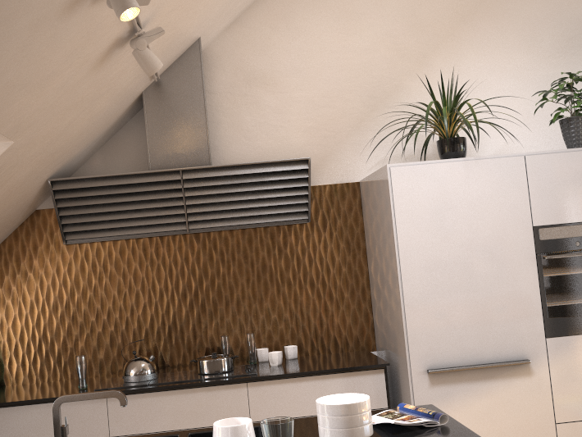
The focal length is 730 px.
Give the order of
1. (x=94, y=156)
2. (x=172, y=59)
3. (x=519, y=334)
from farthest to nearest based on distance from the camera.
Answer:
(x=94, y=156) > (x=172, y=59) > (x=519, y=334)

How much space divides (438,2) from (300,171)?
5.00 feet

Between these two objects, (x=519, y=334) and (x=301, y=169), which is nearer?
(x=519, y=334)

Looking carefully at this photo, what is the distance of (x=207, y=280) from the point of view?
4551mm

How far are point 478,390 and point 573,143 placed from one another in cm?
149

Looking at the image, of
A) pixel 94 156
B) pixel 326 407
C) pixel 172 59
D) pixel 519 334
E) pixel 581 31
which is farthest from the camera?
pixel 581 31

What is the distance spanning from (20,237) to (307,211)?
1795 millimetres

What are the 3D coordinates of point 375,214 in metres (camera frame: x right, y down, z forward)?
(0.49, -0.02, 4.31)

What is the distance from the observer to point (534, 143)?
15.8ft

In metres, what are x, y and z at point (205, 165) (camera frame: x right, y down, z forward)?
(-0.51, -0.32, 4.29)

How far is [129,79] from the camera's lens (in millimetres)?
3904

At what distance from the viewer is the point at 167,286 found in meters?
4.52

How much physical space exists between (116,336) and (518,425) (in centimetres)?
238

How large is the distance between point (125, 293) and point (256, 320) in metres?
0.84

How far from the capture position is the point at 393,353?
416cm

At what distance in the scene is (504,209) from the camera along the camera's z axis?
3.95 m

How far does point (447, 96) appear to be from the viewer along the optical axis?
4.38 m

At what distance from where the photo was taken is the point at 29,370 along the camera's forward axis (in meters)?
4.41

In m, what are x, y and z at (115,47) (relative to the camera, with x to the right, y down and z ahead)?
(-0.82, -0.79, 3.34)

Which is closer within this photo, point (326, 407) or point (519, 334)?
point (326, 407)

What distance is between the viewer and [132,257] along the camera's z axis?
4514 mm

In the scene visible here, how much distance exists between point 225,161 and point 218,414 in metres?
1.58
